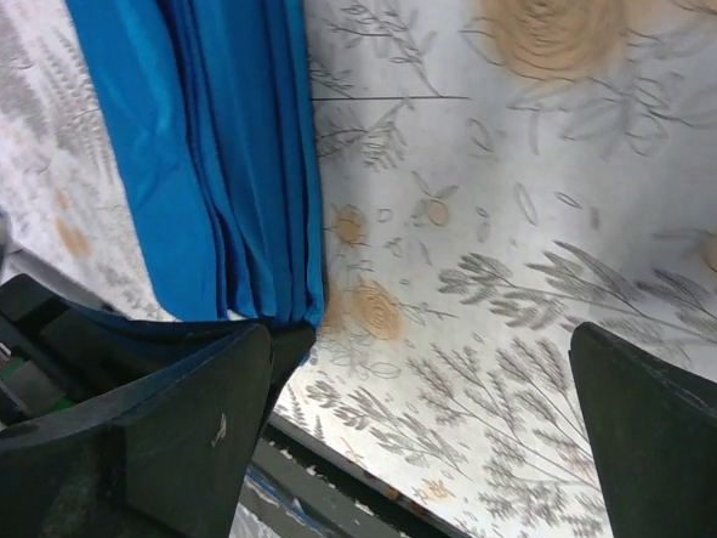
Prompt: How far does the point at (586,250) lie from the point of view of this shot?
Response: 143 millimeters

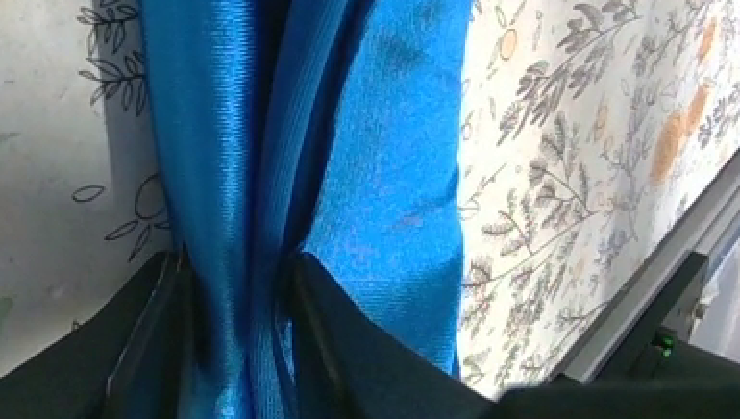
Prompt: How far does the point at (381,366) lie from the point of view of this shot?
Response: 93 millimeters

